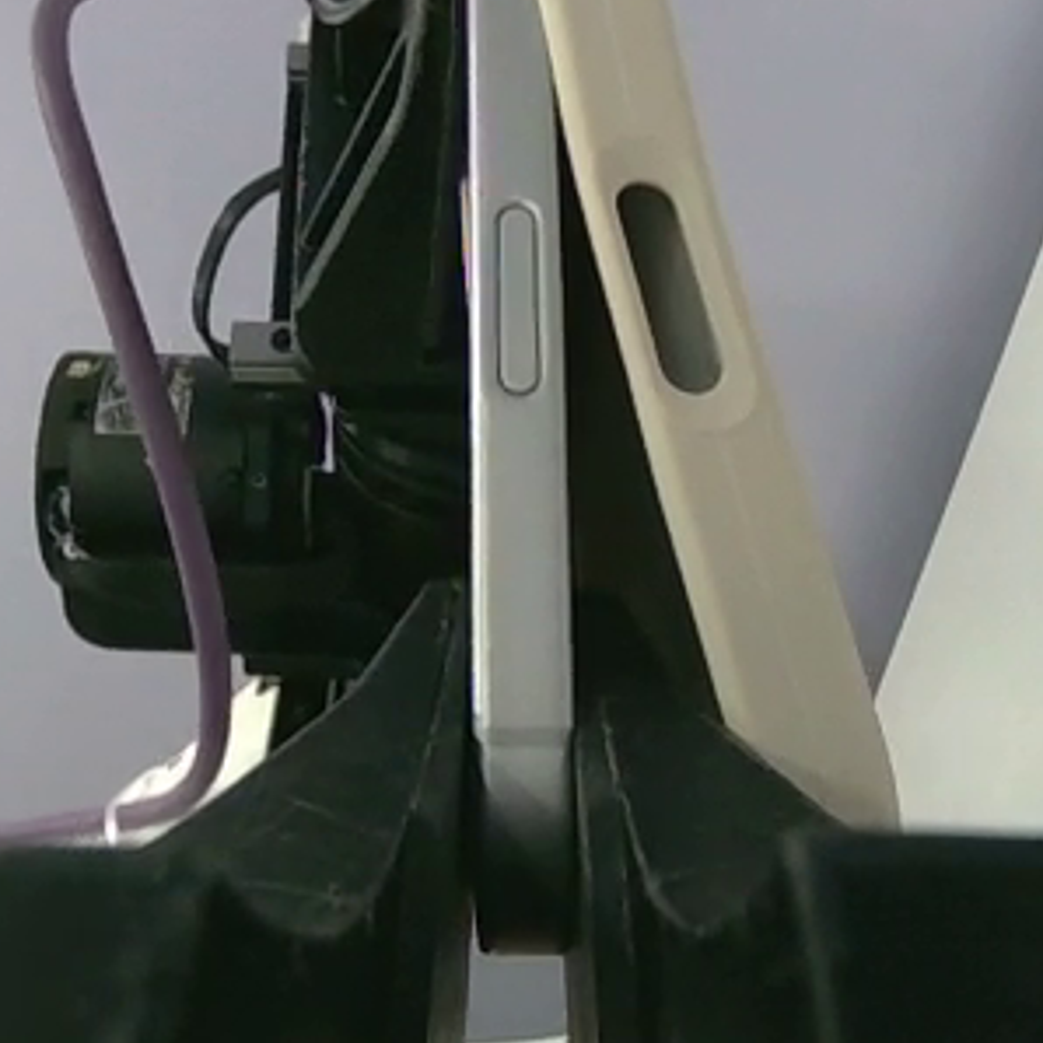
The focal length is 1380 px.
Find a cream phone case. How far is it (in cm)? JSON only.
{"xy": [719, 446], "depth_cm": 11.3}
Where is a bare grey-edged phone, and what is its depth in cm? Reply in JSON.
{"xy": [516, 393], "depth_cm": 11.9}
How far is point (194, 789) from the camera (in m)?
0.371
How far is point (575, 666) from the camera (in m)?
0.116
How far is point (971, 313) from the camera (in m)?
0.778
